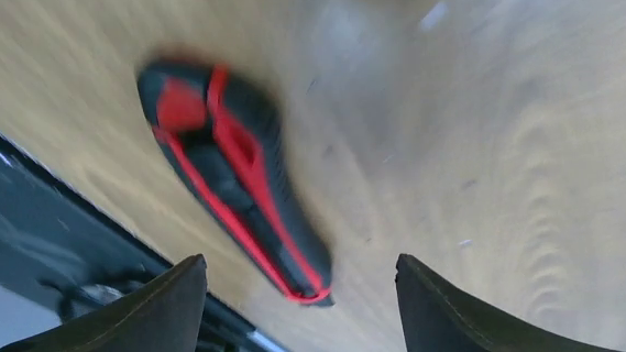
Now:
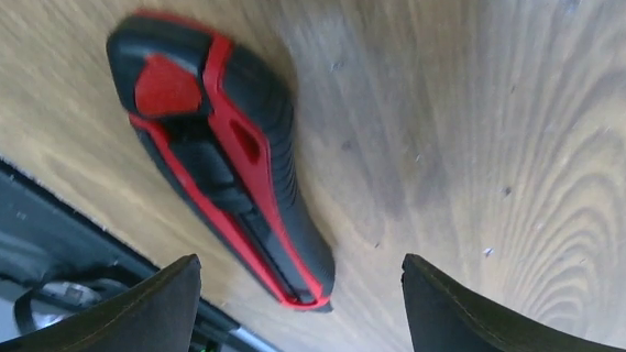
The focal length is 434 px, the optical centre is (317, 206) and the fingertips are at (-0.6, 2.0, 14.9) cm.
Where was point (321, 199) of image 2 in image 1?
[315, 199]
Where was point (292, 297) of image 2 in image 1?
[296, 291]
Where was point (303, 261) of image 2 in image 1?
[302, 254]
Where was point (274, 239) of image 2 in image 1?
[275, 234]
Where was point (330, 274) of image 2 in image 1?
[327, 266]
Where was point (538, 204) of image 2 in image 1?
[499, 195]
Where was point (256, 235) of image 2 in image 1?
[259, 231]
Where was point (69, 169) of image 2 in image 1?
[105, 182]
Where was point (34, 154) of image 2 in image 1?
[78, 170]
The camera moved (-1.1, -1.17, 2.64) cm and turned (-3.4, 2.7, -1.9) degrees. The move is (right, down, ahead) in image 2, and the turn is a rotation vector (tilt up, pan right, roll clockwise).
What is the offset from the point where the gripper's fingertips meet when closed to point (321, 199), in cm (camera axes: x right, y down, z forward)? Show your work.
Same point in image 1: (315, 199)
Lens distortion: small
Corrected for the turn = (315, 199) rotated by (3.4, -2.7, 1.9) degrees = (295, 173)
Shift in x = 295 - 321 = -26 px
Pixels from centre = 295 - 317 = -22 px
Depth = (focal length * move right - pixels from centre * move ahead) / shift = (434 * (-1.1) - (-22) * 2.64) / (-26) = (-477.4 - (-58.08)) / (-26) = -419.32 / (-26) = 16.1 cm
Right of the camera = (x - centre x) * depth / focal length = (321 - 317) * 16.1 / 434 = 0.1 cm
Down from the camera = (y - centre y) * depth / focal length = (199 - 206) * 16.1 / 434 = -0.3 cm
From the fingertips = (right, down, depth) - fingertips = (0.1, -0.3, 16.1) - (-0.6, 2.0, 14.9) = (0.7, -2.3, 1.2) cm
Would closing now pinch that exact spot? no
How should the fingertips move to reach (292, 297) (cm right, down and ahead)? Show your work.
Same point in image 1: (296, 291)
Lens distortion: small
Corrected for the turn = (296, 291) rotated by (3.4, -2.7, 1.9) degrees = (273, 264)
Shift in y = 264 - 297 = -33 px
Pixels from centre = 264 - 206 = 58 px
Depth = (focal length * move down - pixels from centre * move ahead) / shift = (434 * (-1.17) - 58 * 2.64) / (-33) = (-507.78 - 153.12) / (-33) = -660.9 / (-33) = 20.0 cm
Right of the camera = (x - centre x) * depth / focal length = (292 - 317) * 20.0 / 434 = -1.2 cm
Down from the camera = (y - centre y) * depth / focal length = (297 - 206) * 20.0 / 434 = 4.2 cm
From the fingertips = (right, down, depth) - fingertips = (-1.2, 4.2, 20.0) - (-0.6, 2.0, 14.9) = (-0.6, 2.2, 5.1) cm
Would closing now pinch that exact spot? no
